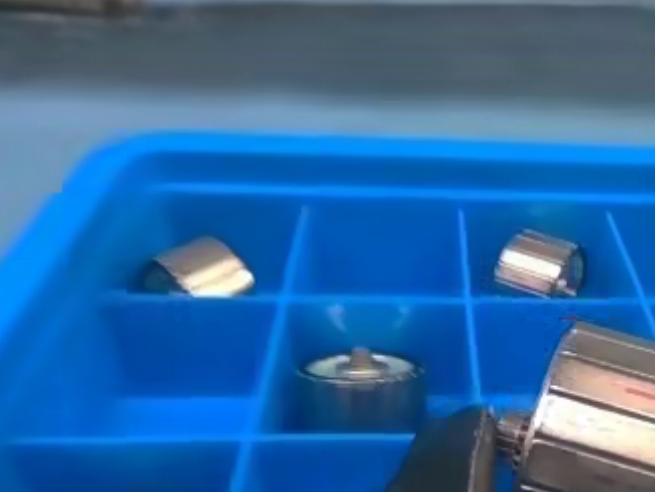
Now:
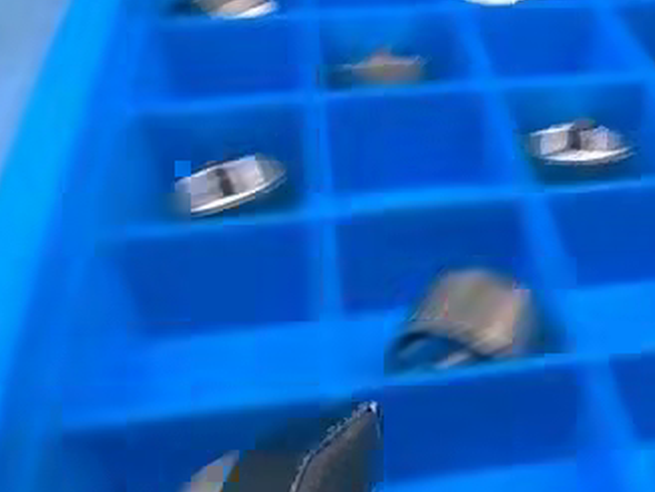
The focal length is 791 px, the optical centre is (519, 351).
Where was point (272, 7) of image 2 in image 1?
[247, 282]
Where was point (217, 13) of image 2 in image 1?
[184, 282]
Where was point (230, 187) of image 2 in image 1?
out of view
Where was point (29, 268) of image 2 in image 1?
out of view
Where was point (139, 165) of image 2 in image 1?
out of view
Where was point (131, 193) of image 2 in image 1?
out of view
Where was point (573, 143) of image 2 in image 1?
out of view
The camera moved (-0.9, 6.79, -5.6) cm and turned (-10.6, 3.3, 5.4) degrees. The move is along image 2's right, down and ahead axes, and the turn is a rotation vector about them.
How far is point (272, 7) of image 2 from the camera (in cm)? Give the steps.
Same point in image 1: (247, 282)
Lens distortion: small
With the camera's turn undone = (247, 282) rotated by (10.6, -3.3, -5.4) degrees = (173, 157)
Disparity in y = 157 − 7 = 150 px
Pixels from centre = 157 − 351 = -194 px
Depth = (focal length × move down − pixels from centre × move ahead) / disparity = (791 × 6.79 − (-194) × (-5.6)) / 150 = (5370.89 − 1086.4) / 150 = 4284.49 / 150 = 28.6 cm
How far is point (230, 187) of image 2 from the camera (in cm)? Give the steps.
Same point in image 1: out of view, so can't triangulate
Depth by eye ≈ 20.6 cm
